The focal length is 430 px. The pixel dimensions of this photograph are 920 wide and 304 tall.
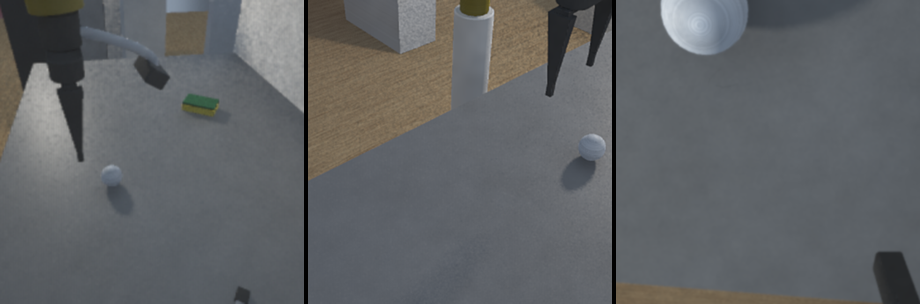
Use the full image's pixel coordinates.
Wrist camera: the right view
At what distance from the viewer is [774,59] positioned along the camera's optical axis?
0.232 m

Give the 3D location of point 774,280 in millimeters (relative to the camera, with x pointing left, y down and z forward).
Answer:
(-5, 99, 337)

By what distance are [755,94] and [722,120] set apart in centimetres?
2.6

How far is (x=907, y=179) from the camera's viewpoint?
280mm

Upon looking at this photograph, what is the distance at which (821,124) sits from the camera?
0.841 feet

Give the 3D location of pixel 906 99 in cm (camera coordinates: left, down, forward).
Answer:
(-7.9, -3.0, 24.7)

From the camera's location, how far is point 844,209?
0.295 meters

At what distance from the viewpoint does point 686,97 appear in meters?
0.246

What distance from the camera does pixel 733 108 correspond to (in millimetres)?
250

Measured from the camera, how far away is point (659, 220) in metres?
0.301

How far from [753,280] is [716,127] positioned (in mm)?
141

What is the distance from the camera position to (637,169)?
27.5 centimetres

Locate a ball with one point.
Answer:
[704,10]
